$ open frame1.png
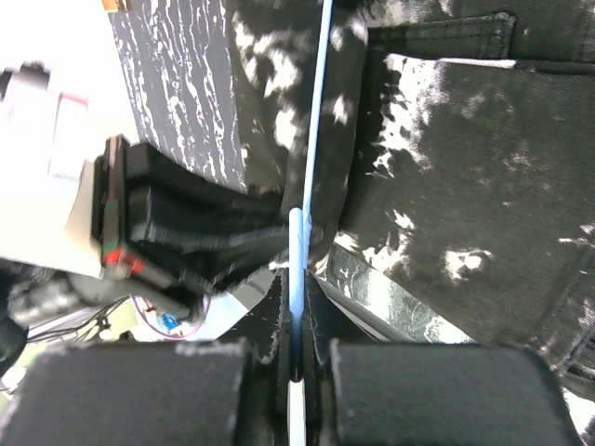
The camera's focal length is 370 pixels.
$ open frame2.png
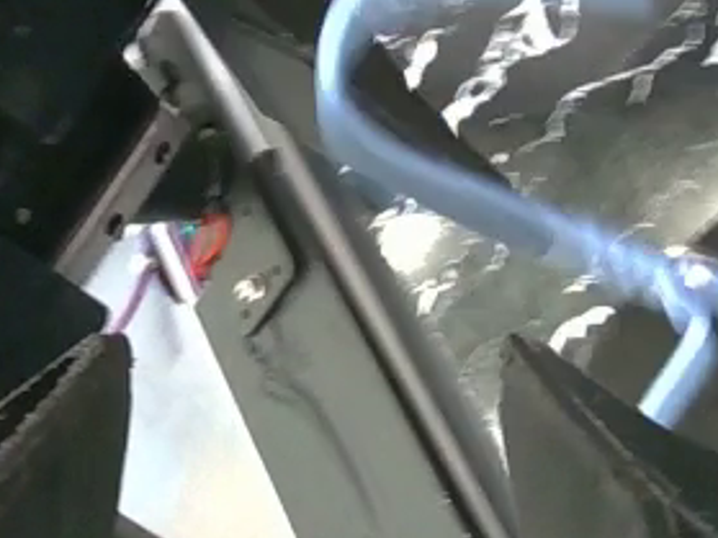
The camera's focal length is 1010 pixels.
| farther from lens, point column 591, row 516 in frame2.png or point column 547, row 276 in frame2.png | Point column 547, row 276 in frame2.png |
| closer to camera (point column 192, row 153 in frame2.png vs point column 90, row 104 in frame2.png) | Point column 90, row 104 in frame2.png |
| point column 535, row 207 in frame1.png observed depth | 6.8 inches |
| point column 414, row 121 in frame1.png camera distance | 8.2 inches |
